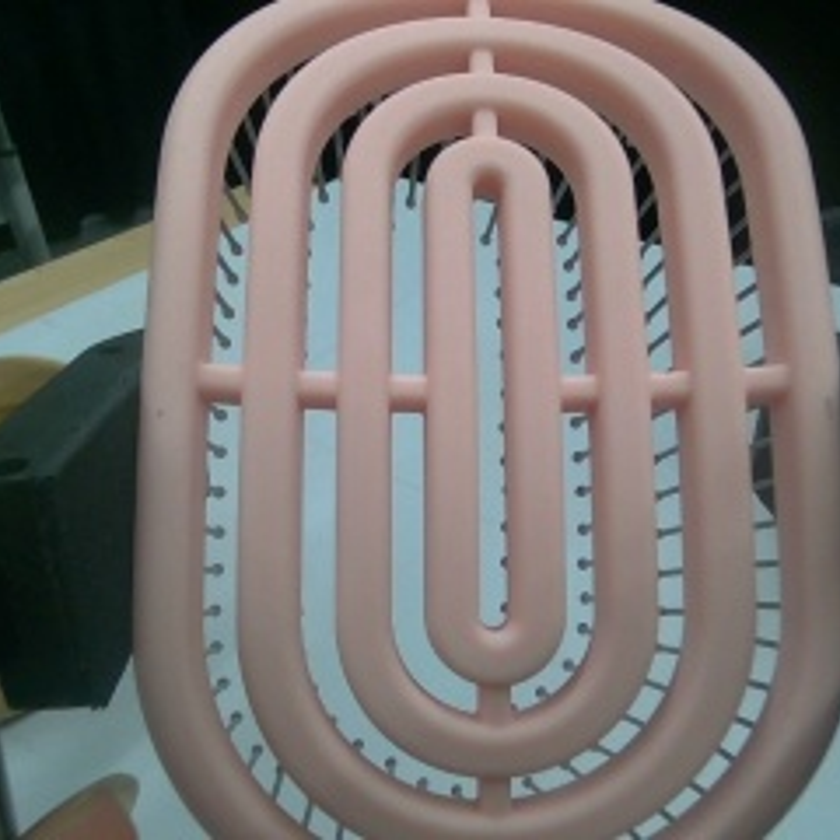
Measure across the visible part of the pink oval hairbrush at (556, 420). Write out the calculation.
Physical span ≈ 7.2 cm
Opposite edges: (145, 420), (838, 420)
Span in the image = 838 - 145 = 693 px
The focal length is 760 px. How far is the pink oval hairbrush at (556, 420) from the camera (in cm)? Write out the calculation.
Distance from the camera = focal length · physical span / span in the image = 760 · 7.2 / 693 = 7.9 cm
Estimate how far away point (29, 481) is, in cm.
6.5
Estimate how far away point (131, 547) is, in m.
0.08
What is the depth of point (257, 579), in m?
0.07
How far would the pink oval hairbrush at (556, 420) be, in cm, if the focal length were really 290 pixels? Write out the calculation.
Distance from the camera = focal length · physical span / span in the image = 290 · 7.2 / 693 = 3.0 cm
